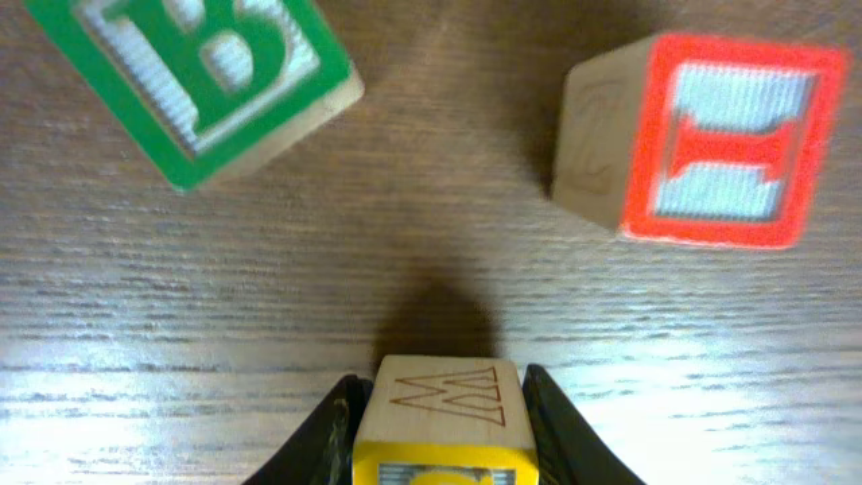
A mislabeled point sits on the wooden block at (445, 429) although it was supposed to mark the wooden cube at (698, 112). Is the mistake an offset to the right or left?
left
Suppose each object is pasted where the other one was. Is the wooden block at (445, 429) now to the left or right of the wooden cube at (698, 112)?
right
